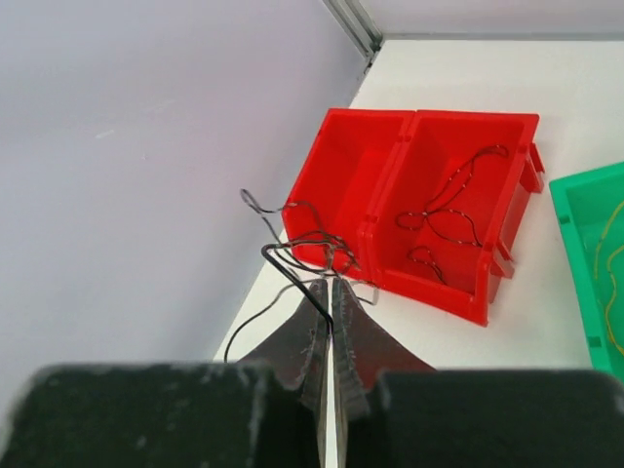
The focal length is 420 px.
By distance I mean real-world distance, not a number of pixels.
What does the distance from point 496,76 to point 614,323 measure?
0.297 metres

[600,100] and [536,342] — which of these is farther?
[600,100]

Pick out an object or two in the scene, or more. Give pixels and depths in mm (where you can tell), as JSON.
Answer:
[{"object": "dark wire", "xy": [290, 279]}, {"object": "green bin", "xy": [573, 253], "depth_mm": 284}, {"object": "red double bin", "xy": [438, 289], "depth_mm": 373}]

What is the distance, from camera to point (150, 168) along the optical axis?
502 millimetres

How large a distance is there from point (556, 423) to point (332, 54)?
26.29 inches

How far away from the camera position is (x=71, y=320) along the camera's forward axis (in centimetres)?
49.2

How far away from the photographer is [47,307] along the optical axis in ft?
1.543

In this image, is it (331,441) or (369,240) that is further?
(369,240)

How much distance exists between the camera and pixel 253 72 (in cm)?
55.7

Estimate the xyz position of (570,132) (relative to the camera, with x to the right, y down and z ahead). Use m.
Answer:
(0.254, -0.100, 0.398)

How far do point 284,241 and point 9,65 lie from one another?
34.3cm

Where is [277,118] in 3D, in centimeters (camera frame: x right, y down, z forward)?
(-4.8, -16.4, 60.3)

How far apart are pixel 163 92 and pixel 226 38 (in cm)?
10.6

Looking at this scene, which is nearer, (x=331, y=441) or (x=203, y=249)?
(x=331, y=441)

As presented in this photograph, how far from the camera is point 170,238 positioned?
1.788ft

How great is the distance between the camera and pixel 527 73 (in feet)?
1.479

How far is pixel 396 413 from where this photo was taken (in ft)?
0.100

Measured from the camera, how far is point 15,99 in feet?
1.305
